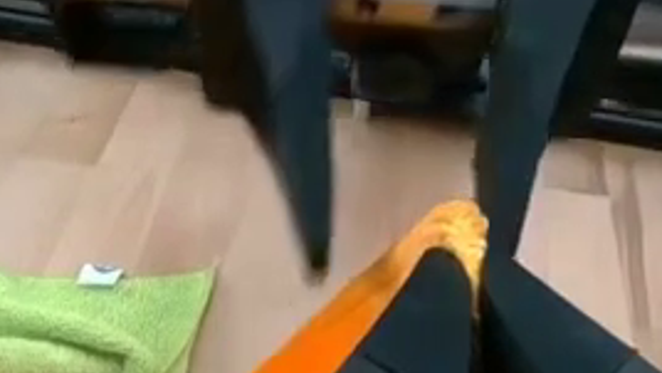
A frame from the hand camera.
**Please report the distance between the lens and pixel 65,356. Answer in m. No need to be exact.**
0.38

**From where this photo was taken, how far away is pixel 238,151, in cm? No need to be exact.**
53

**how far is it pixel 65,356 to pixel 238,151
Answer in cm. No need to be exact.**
19

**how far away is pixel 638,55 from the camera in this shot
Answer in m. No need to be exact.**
0.21

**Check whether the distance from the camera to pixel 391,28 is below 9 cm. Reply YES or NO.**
NO

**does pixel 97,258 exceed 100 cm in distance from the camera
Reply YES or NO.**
NO

